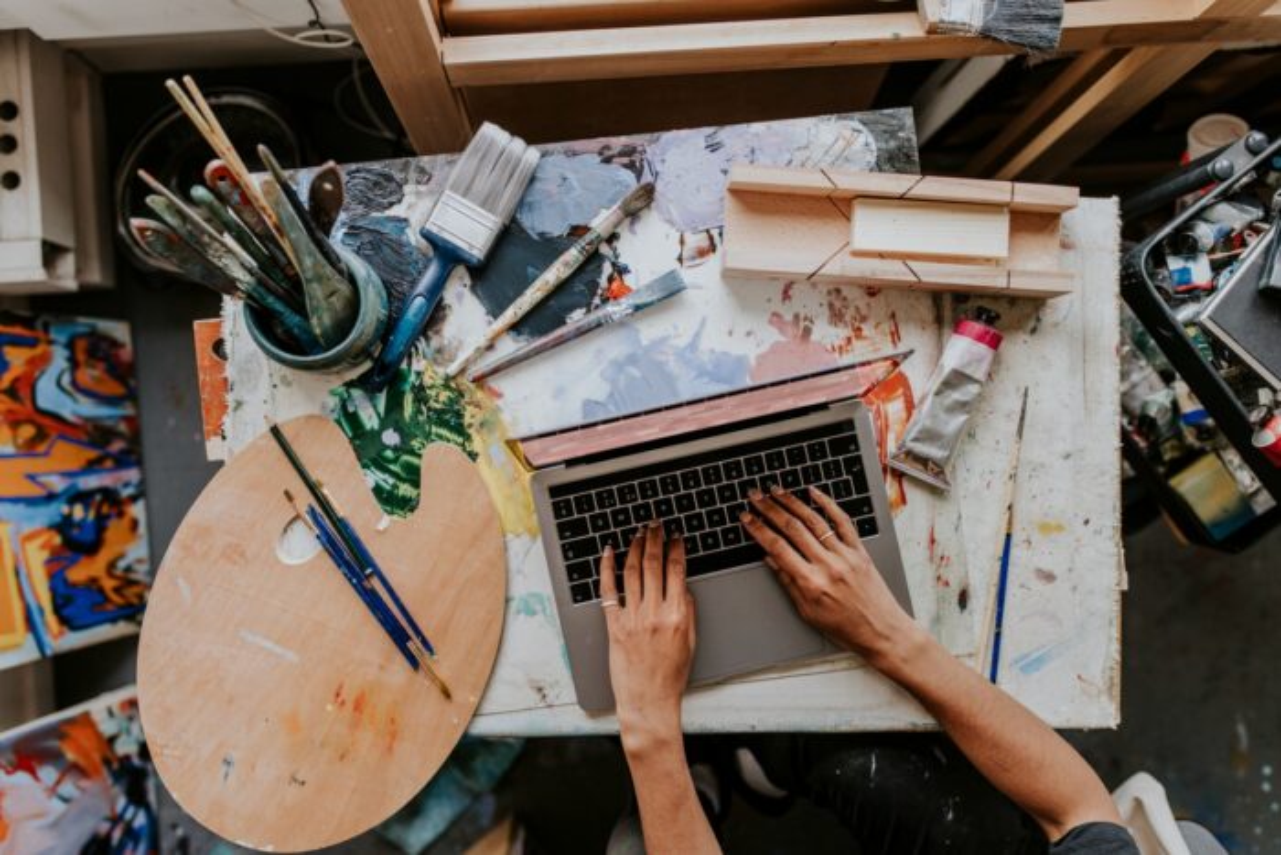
Operator: Range to pixel [1144, 427]?
Robot: roughly 1.070 m
Operator: Of the two, the paintbrush with wooden handle at [557, 271] and the jar of paintbrushes at [266, 253], which is closest to the camera?
Robot: the jar of paintbrushes
Operator: What depth does the camera see the laptop at [705, 509] at?
Robot: roughly 0.865 m
Operator: What's the distance from my viewpoint to pixel [72, 268]?
Robot: roughly 1.230 m
Operator: Quick sanity check: the laptop keyboard at [703, 502] more than 0.4 m out from the camera? Yes or no?
Robot: yes
Operator: Straight-line distance, the laptop at [705, 509] to the laptop keyboard at [703, 502]?
Robot: roughly 0.006 m
Operator: So how far away from us is the paintbrush at [1005, 544] in this picture?
Robot: roughly 0.897 m
